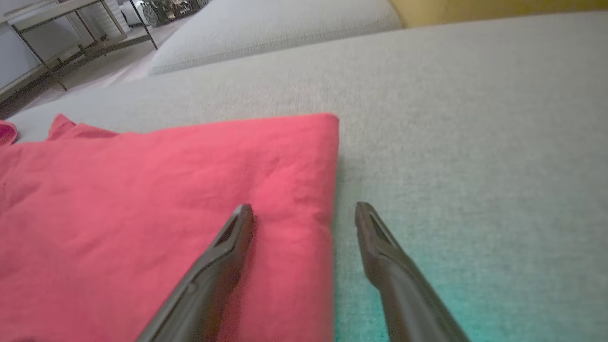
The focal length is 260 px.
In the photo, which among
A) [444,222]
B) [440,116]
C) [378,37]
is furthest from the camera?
[378,37]

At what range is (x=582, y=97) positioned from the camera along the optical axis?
154 mm

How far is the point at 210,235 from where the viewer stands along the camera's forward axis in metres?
0.099

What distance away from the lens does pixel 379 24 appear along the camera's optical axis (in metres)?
0.491

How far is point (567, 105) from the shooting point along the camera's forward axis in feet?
0.496

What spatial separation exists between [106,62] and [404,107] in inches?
104.65

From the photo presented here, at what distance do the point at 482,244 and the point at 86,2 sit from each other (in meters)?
2.316

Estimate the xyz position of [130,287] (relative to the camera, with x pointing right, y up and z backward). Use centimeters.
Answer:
(-6.4, -4.3, -8.9)

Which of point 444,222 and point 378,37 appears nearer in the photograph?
point 444,222

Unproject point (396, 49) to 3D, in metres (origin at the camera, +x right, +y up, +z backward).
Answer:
(0.087, 0.114, -0.250)

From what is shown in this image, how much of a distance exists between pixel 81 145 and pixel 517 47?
12.96 inches

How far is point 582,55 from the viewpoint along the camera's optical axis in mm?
191

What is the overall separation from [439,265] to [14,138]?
443mm

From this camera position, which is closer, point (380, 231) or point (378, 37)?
point (380, 231)

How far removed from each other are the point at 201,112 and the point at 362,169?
155 millimetres

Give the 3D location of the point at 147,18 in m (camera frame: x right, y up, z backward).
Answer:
(-1.653, 1.606, -2.745)

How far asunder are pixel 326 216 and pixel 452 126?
4.02 inches

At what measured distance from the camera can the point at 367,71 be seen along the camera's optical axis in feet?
0.719

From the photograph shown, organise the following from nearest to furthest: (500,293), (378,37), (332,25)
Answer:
(500,293), (378,37), (332,25)

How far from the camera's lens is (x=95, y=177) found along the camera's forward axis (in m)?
0.127

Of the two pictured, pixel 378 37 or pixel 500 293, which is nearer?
pixel 500 293

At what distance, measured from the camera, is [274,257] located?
0.091m

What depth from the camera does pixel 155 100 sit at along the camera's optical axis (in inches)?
10.59
